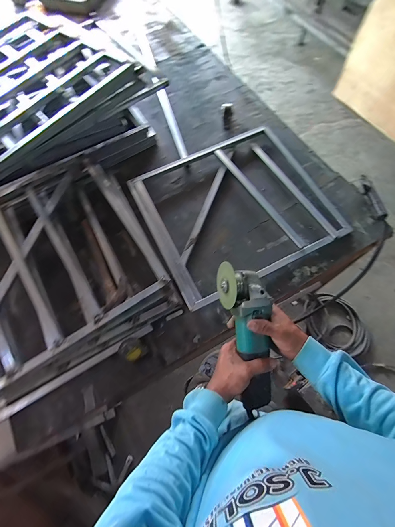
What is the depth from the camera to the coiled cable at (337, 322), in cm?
139.9
